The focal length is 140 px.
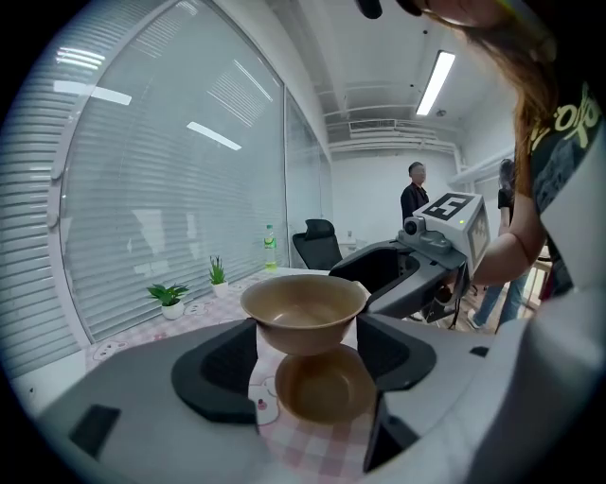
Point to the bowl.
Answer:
(305, 315)

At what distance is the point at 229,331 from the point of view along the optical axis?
2.41 inches

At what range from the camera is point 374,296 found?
0.112m

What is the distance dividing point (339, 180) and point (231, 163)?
2.902 meters

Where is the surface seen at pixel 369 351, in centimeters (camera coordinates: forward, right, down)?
(6.7, 3.8, 6.3)

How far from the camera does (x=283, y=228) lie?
1020 mm

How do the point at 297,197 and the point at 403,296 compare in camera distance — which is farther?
the point at 297,197

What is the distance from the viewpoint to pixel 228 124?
48.8 centimetres

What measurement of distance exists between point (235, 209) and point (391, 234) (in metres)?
3.076

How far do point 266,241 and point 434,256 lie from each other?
0.697 meters

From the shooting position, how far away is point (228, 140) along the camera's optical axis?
510 mm

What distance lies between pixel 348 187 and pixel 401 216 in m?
1.320

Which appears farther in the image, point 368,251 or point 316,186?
point 316,186

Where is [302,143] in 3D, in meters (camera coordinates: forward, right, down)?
(1.348, -0.033, -1.097)

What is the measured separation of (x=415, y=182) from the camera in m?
1.333

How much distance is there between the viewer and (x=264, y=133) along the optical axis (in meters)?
0.743

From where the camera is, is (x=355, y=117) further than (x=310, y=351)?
Yes

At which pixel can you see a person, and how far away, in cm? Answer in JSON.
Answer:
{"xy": [415, 195], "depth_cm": 127.7}

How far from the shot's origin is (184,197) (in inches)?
14.67
